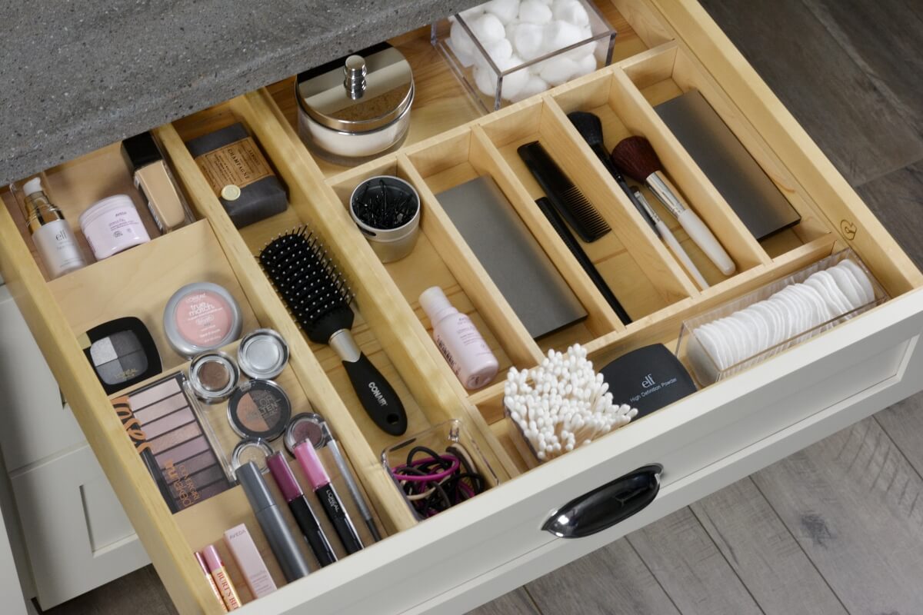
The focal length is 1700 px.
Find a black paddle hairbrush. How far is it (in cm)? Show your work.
Position in the image: (329, 317)
Opposite edges: (280, 236), (400, 433)
Size in the image = √((400 − 280)² + (433 − 236)²) = 231 px
Real size ≈ 22.2 cm
Depth = focal length × real size ÷ size in the image = 1700 × 22.2 ÷ 231 = 163.4 cm
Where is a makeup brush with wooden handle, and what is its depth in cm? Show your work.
Position in the image: (668, 195)
Opposite edges: (621, 140), (732, 271)
Size in the image = √((732 − 621)² + (271 − 140)²) = 172 px
Real size ≈ 17.4 cm
Depth = focal length × real size ÷ size in the image = 1700 × 17.4 ÷ 172 = 172.0 cm
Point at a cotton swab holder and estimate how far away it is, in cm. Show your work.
Position in the image: (559, 406)
Opposite edges: (507, 422), (610, 393)
Size in the image = √((610 − 507)² + (422 − 393)²) = 107 px
Real size ≈ 9.6 cm
Depth = focal length × real size ÷ size in the image = 1700 × 9.6 ÷ 107 = 152.5 cm
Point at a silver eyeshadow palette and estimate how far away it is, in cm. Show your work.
Position in the image: (175, 443)
Opposite edges: (148, 385), (201, 500)
Size in the image = √((201 − 148)² + (500 − 385)²) = 127 px
Real size ≈ 11.7 cm
Depth = focal length × real size ÷ size in the image = 1700 × 11.7 ÷ 127 = 156.6 cm
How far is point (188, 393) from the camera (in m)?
1.589
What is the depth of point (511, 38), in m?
1.746
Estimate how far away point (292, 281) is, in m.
1.644
